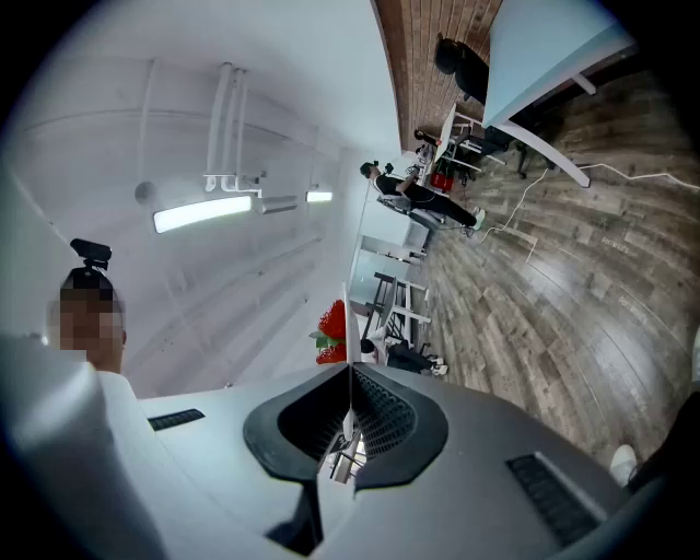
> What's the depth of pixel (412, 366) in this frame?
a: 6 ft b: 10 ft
a: 6 ft
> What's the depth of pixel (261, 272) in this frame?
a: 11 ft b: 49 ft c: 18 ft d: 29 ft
a: 11 ft
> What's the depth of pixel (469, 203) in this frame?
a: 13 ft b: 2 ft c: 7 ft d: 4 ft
c: 7 ft
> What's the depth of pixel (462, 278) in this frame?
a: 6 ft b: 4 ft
a: 6 ft
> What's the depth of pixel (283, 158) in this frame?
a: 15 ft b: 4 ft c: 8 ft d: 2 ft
c: 8 ft
